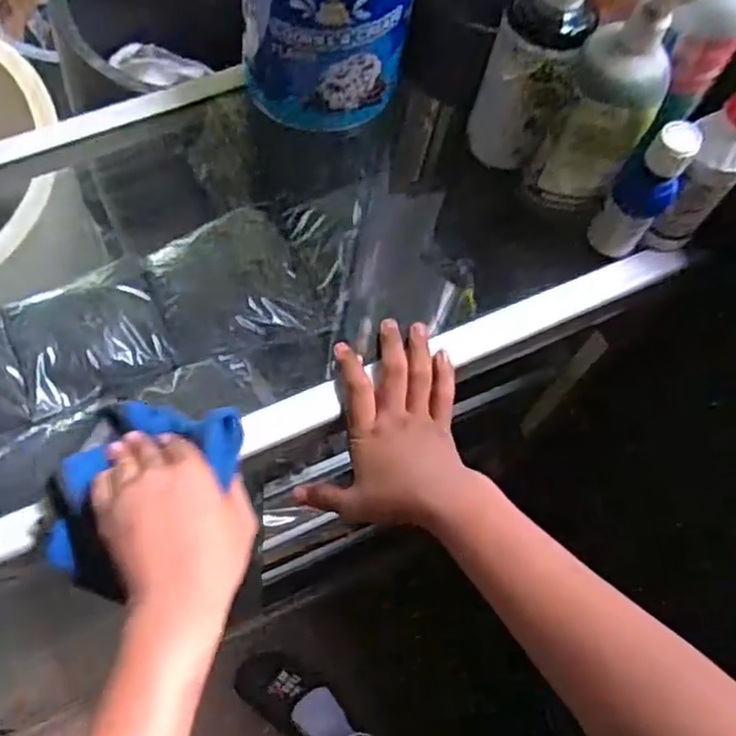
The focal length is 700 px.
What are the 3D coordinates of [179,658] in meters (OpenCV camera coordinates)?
(-0.113, 0.172, 0.381)

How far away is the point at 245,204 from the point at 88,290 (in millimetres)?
219

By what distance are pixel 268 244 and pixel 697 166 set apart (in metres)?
0.453

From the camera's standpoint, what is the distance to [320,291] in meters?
0.838

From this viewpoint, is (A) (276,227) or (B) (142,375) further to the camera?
(A) (276,227)

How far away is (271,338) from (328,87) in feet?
0.869

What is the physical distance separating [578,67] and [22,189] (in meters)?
0.644

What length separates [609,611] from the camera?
16.32 inches

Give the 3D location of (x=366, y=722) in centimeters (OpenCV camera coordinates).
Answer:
(-0.4, 68.9, 127.1)

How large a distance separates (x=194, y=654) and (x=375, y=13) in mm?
505

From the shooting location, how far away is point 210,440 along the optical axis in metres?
0.468

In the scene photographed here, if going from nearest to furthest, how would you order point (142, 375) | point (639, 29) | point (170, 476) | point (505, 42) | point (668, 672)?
1. point (668, 672)
2. point (170, 476)
3. point (639, 29)
4. point (505, 42)
5. point (142, 375)

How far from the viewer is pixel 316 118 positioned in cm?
69.6

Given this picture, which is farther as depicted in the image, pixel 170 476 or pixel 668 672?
pixel 170 476

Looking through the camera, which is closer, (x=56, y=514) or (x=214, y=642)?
(x=214, y=642)

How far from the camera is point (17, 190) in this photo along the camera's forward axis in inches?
33.77

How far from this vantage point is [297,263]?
85.0 centimetres

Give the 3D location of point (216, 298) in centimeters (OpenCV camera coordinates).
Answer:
(-18.2, -7.7, 82.5)

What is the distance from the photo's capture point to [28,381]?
2.402ft

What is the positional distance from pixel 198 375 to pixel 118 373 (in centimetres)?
9.0

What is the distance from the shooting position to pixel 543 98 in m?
0.618

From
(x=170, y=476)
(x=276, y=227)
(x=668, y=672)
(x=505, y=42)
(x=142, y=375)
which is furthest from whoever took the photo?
(x=276, y=227)

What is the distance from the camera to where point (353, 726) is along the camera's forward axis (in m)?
1.265
